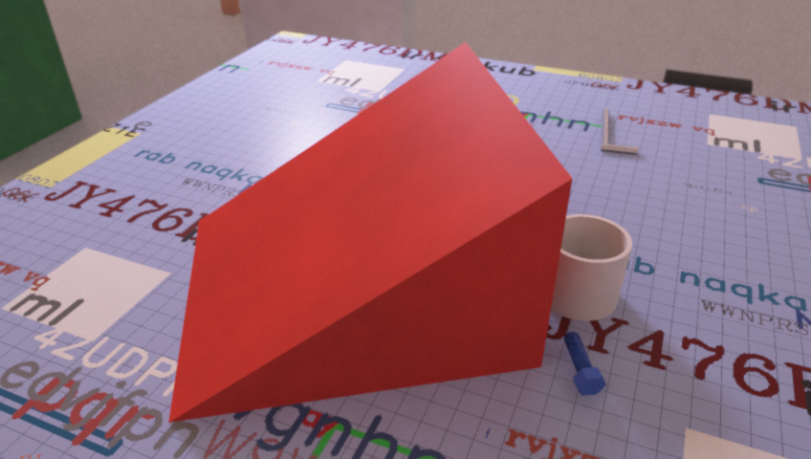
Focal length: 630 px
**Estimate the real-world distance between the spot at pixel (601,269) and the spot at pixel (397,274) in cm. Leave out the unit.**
8.4

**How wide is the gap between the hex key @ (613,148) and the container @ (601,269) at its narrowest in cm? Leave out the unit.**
11.5

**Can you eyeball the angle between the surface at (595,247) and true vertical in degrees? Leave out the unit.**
1

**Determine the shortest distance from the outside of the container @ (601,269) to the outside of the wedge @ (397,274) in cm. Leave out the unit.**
1.3

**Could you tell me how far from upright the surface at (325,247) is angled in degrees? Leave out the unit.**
59

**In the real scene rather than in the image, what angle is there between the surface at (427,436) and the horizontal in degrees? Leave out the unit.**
0

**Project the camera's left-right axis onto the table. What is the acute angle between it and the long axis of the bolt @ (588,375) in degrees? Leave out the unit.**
86

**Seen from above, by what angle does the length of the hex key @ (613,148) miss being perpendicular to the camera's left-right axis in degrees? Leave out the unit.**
15

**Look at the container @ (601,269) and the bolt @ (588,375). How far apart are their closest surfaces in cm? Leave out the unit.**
1.4

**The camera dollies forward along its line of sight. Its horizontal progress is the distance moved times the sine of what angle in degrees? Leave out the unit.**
55

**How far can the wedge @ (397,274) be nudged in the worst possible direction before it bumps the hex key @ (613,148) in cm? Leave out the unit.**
9.6

